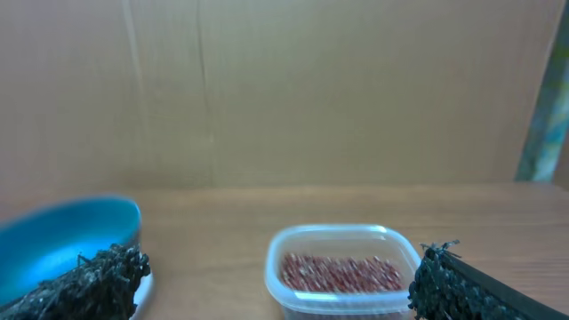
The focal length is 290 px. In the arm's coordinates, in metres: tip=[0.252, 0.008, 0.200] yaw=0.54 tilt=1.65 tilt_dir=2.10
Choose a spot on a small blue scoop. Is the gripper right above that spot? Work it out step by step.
Small blue scoop: at (74, 228)
Spot straight below the gripper: below the image
Gap right in the image: about -0.282 m
Gap up in the image: about 0.244 m
Image right, in the arm's axes = (cos(yaw), sin(yaw)) = (cos(0.54), sin(0.54)) = (0.858, 0.514)
Image up, in the arm's axes = (-sin(yaw), cos(yaw)) = (-0.514, 0.858)
Move = gap right * image right + gap up * image up = -0.282 * (0.858, 0.514) + 0.244 * (-0.514, 0.858) = (-0.367, 0.064) m
New position = tip + move = (0.252, 0.008) + (-0.367, 0.064) = (-0.115, 0.072) m
Length of the move = sqrt((-0.367)^2 + 0.064^2) = 0.373 m
Lined up (within 0.02 m)? 0.373 >= 0.02, so no
